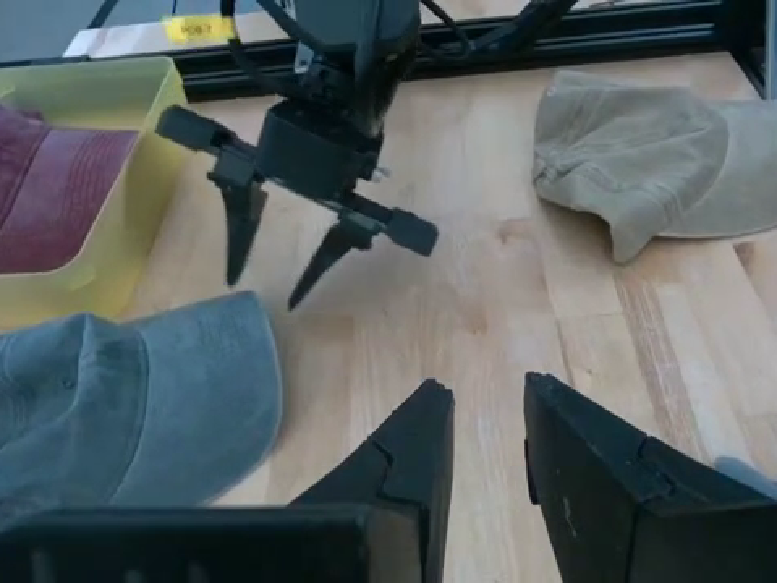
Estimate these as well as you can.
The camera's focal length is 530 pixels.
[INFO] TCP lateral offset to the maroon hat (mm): left by 322
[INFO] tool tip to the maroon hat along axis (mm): 293
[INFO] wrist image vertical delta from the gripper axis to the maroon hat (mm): up by 7
